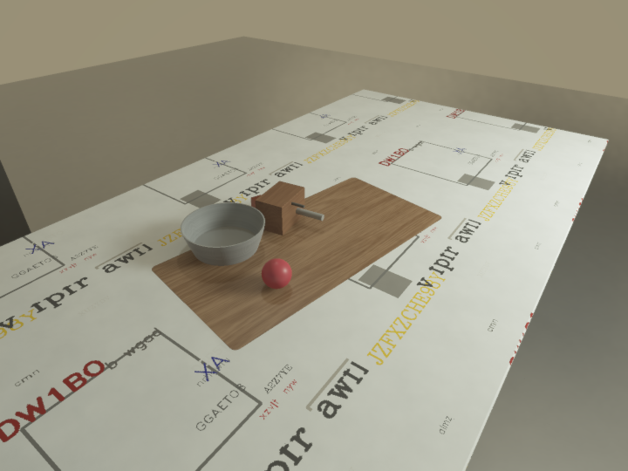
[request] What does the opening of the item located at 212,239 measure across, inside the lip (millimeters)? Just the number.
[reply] 126
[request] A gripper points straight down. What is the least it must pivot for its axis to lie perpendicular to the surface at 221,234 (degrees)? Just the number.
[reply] 0
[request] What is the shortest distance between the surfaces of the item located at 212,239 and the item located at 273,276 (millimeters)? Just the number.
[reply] 47
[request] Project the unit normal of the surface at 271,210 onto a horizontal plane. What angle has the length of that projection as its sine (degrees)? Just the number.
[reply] 90
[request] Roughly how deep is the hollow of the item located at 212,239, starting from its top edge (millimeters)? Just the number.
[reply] 39
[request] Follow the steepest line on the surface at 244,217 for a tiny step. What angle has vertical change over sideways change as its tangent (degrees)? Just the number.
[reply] 73
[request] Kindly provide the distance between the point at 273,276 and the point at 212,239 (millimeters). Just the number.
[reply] 170
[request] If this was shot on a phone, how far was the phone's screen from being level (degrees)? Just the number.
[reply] 56
